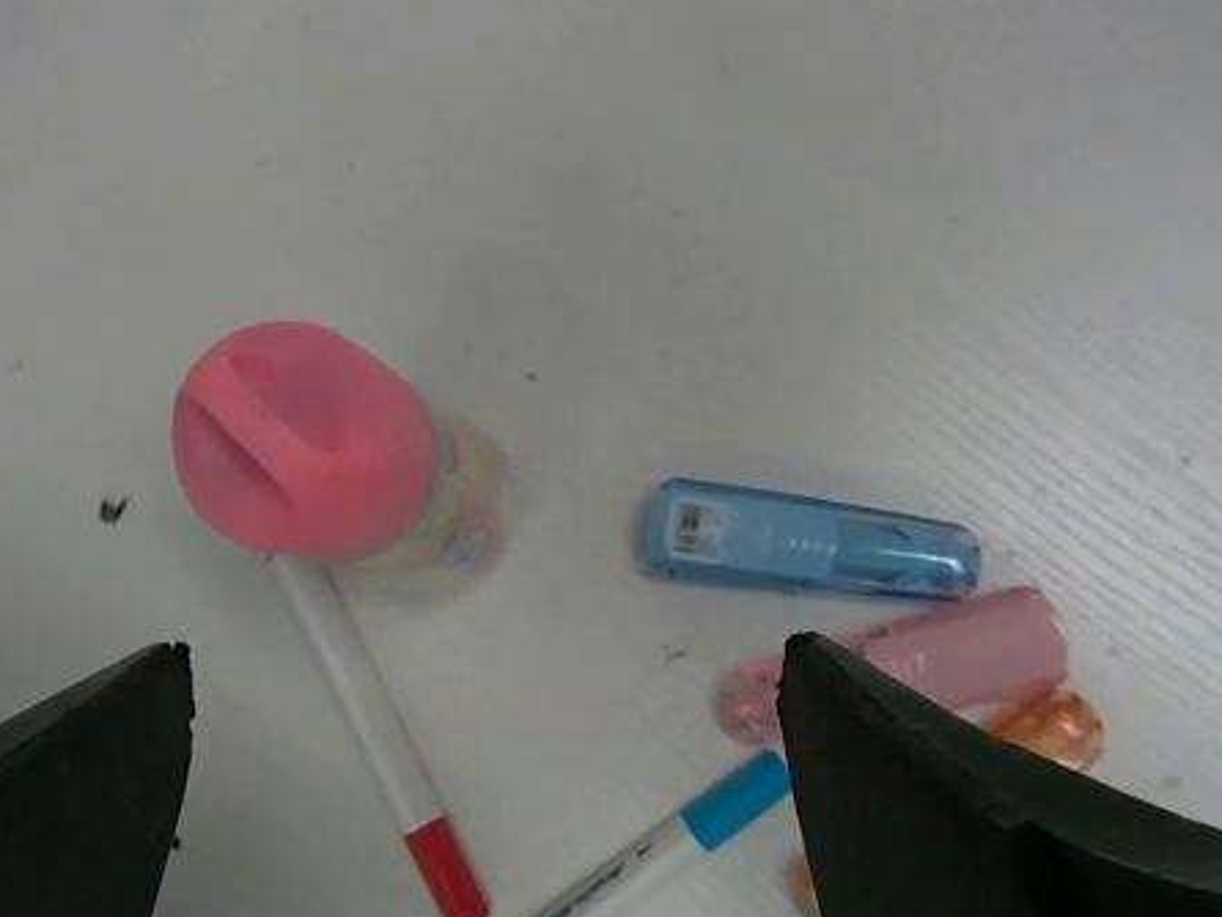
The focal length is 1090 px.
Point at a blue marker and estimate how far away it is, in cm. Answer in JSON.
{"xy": [712, 534], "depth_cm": 28.4}
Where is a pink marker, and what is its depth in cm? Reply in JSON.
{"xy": [992, 649], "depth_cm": 26.9}
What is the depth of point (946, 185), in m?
0.298
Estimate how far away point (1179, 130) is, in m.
0.289
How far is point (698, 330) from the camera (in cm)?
30.4
